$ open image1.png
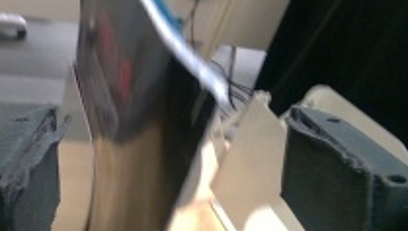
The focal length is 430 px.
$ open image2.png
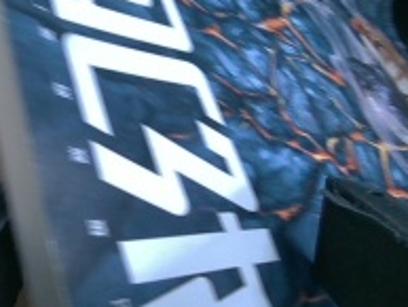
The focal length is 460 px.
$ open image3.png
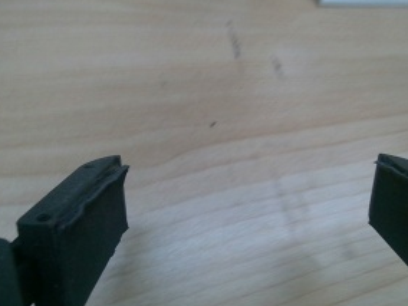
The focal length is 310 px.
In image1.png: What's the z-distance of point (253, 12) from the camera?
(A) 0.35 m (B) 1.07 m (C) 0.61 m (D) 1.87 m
(D) 1.87 m

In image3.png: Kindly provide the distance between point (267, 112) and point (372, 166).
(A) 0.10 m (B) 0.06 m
(B) 0.06 m

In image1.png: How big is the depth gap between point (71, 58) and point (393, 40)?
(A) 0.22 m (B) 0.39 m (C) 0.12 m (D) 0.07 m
(B) 0.39 m

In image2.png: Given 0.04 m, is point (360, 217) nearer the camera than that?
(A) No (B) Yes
(A) No

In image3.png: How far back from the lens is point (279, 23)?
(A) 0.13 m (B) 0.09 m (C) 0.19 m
(C) 0.19 m

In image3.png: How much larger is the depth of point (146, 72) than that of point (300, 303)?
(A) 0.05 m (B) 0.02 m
(A) 0.05 m

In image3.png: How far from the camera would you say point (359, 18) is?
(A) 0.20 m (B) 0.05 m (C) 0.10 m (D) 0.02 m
(A) 0.20 m

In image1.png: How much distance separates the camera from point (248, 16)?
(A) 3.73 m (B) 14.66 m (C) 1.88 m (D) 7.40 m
(C) 1.88 m

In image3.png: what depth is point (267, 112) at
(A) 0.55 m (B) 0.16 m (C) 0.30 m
(B) 0.16 m

